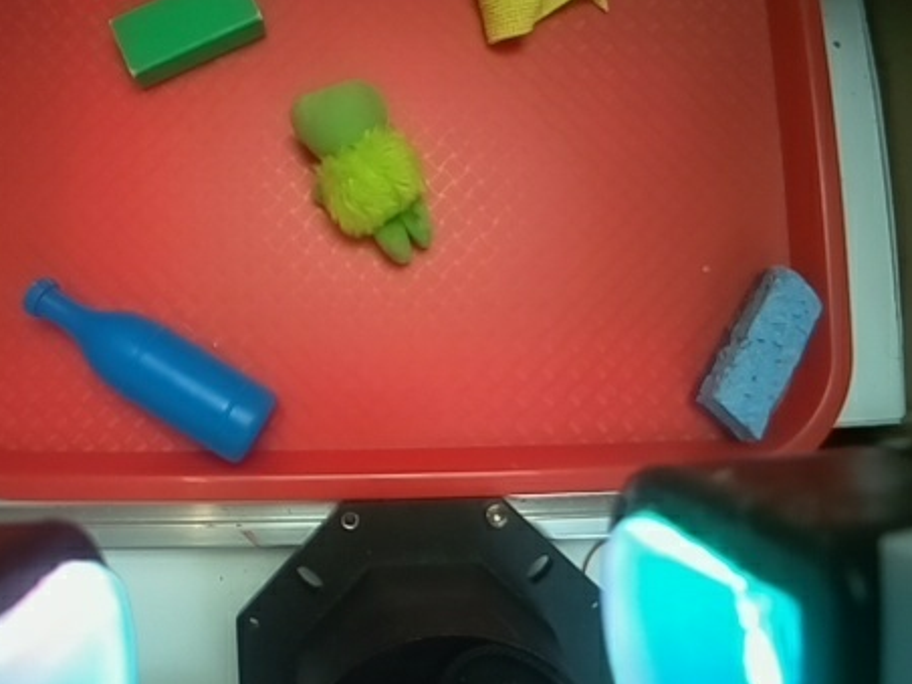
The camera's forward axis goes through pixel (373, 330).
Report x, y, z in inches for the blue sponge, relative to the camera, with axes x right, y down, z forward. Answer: [6.4, 0.4, 10.6]
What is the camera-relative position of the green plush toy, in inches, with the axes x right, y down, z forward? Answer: [-0.2, -2.4, 10.2]
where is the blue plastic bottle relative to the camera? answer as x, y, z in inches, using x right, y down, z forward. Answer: [-3.4, 0.6, 10.2]
